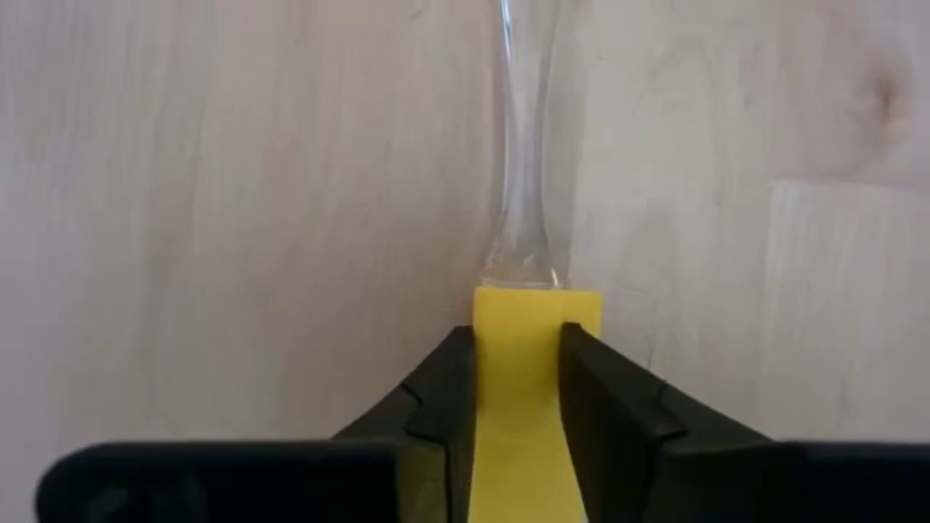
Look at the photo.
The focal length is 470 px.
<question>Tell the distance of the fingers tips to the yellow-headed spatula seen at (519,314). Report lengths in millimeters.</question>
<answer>Measured from the fingertips, the yellow-headed spatula seen at (519,314) is 21mm away.</answer>
